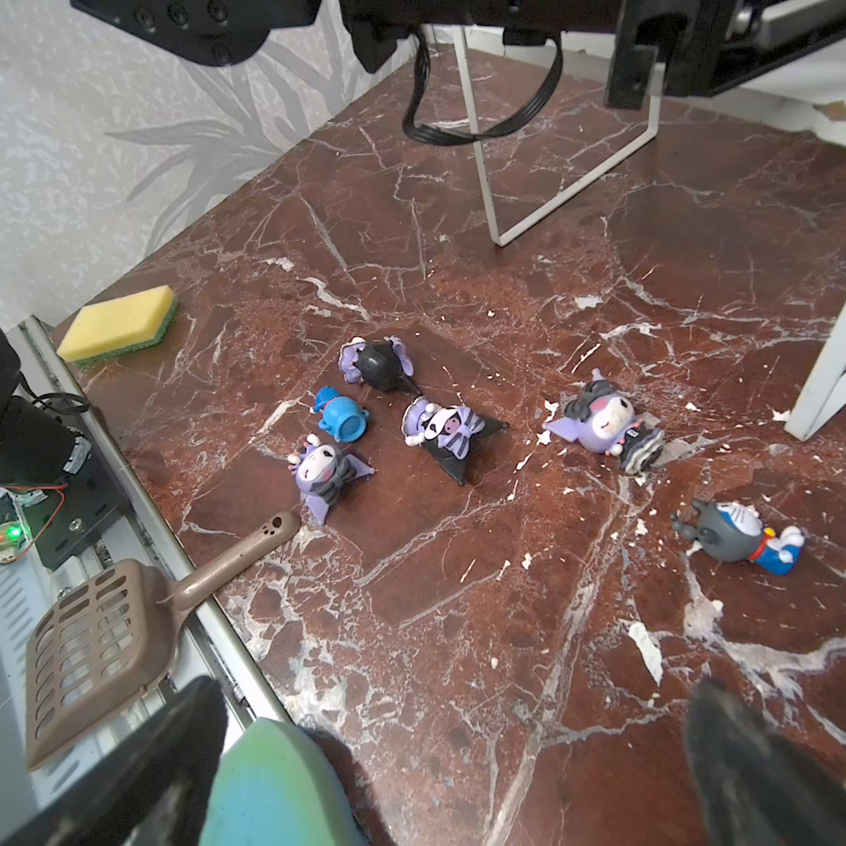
Would tapping the soft green wavy sponge from the right move it closer to the middle of the image? -> No
Would telling the robot to swing its gripper leftward in the camera frame send it away from it or toward it, with respect to the soft green wavy sponge? -> Toward it
If I tell a helper to swap the small blue toy located at (x=340, y=418) with the grey-headed toy located at (x=734, y=531), in which direction would they carry the grey-headed toy located at (x=734, y=531) across the image, left or right? -> Left
In a re-render with exponential distance fog, which would show weaker contrast, the small blue toy located at (x=340, y=418) or the soft green wavy sponge? -> The small blue toy
To slide the grey-headed toy located at (x=734, y=531) away from the centre of the photo, which side of it should you push on, right or left? -> Left
If this photo were rotated 180 degrees, which would then sit nearer the top edge, the soft green wavy sponge or the small blue toy located at (x=340, y=418)? -> The soft green wavy sponge
